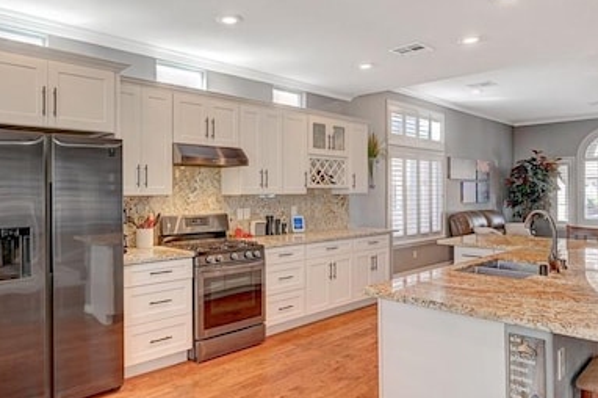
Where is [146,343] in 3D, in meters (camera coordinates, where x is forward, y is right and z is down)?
(3.55, -1.20, 1.13)

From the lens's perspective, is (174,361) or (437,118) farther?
(437,118)

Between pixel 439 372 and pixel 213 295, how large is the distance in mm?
2221

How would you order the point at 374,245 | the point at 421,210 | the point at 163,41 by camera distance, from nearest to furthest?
1. the point at 163,41
2. the point at 374,245
3. the point at 421,210

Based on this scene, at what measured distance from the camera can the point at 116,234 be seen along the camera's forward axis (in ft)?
10.6

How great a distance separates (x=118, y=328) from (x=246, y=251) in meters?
1.34

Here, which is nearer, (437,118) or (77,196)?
(77,196)

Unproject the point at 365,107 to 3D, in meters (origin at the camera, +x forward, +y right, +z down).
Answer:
(6.79, 0.93, -1.33)

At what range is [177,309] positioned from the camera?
12.3 feet

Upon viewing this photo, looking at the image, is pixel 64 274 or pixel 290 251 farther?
pixel 290 251

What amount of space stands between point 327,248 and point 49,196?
3045 millimetres

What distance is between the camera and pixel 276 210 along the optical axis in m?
5.47

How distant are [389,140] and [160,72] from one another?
3510 millimetres

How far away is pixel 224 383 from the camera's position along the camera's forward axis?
346 cm

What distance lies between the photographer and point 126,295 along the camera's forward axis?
3.40m

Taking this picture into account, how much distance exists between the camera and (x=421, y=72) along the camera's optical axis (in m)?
5.49

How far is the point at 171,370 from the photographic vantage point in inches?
145

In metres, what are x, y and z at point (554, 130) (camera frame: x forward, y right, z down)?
(10.36, 5.40, -1.46)

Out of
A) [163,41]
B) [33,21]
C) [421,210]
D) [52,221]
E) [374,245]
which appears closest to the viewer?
[52,221]

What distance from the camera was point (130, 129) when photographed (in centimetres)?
375

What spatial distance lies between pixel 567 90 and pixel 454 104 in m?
1.69

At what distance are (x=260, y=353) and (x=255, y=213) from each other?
1660mm

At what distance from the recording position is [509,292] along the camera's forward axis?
2298 millimetres
